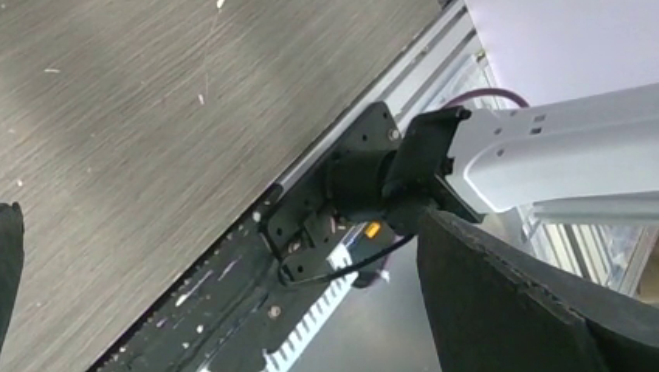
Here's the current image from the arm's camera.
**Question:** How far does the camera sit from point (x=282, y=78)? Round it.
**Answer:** about 58 centimeters

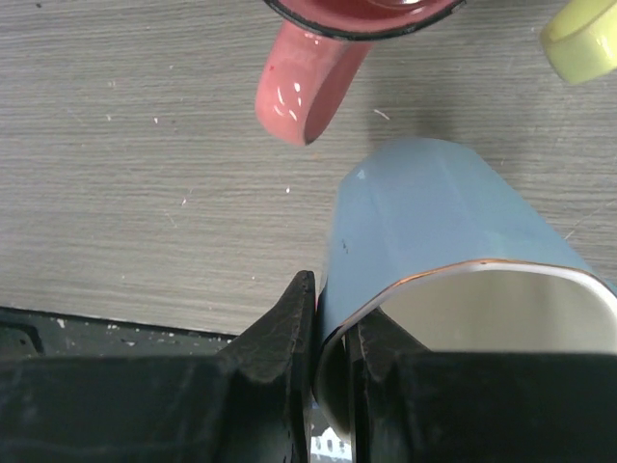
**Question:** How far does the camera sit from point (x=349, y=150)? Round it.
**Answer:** about 25 centimeters

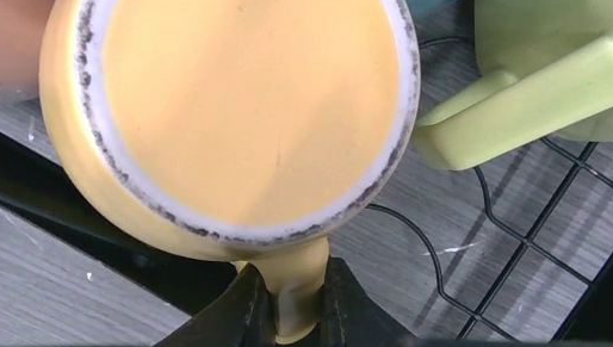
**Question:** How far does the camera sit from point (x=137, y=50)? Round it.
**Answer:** about 8 centimeters

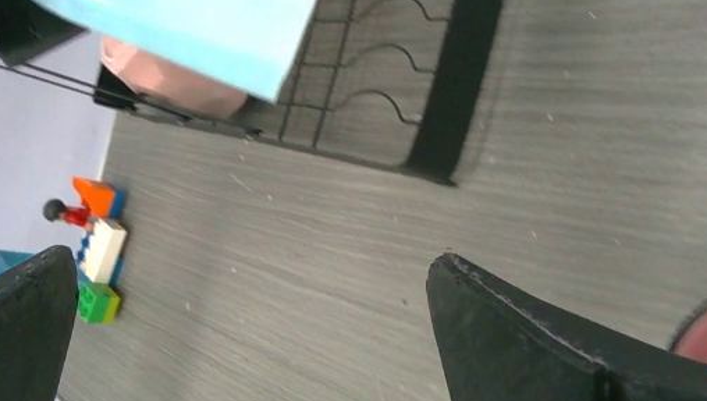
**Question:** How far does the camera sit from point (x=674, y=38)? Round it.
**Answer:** about 35 centimeters

